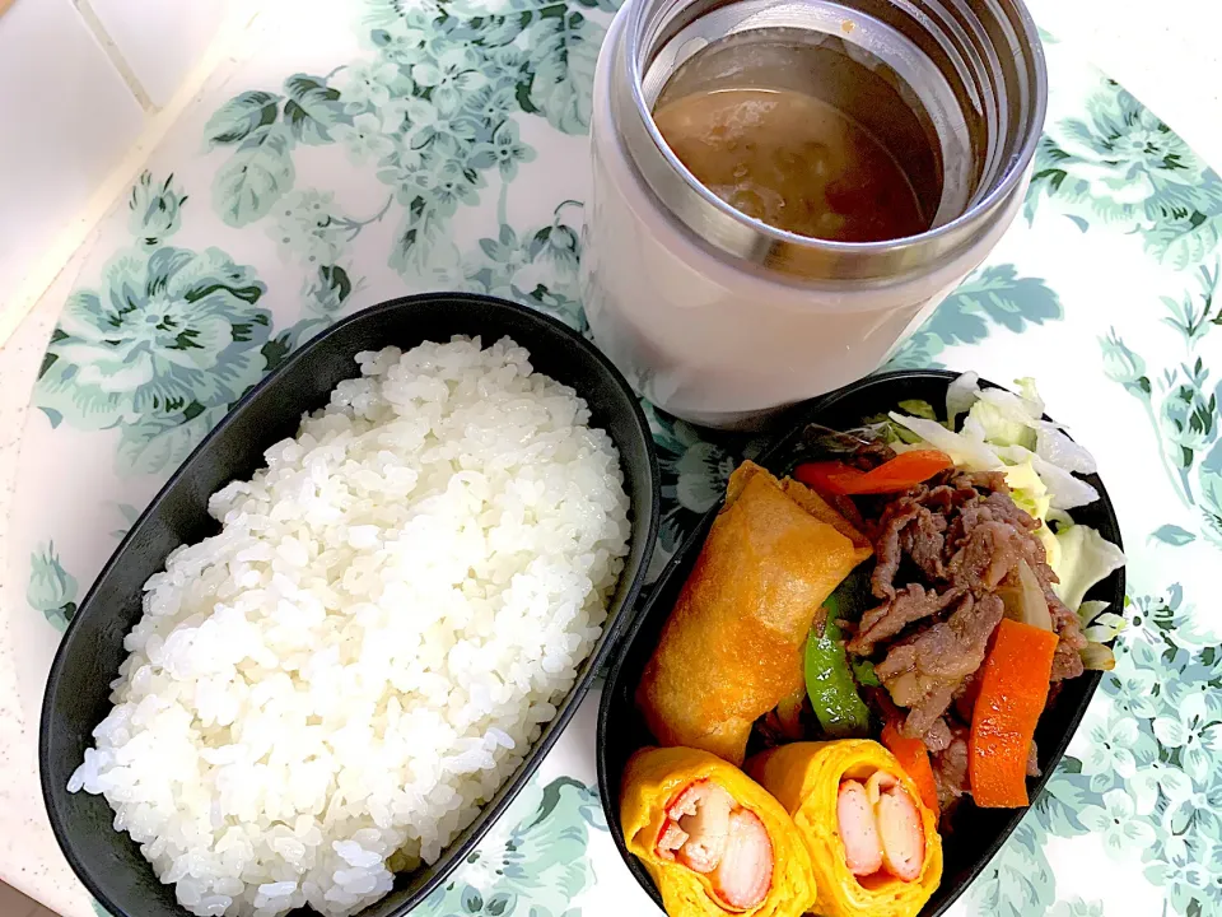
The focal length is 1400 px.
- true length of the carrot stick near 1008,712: 0.043 m.
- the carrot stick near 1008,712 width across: 0.015 m.
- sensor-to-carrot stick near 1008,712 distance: 0.328 m.
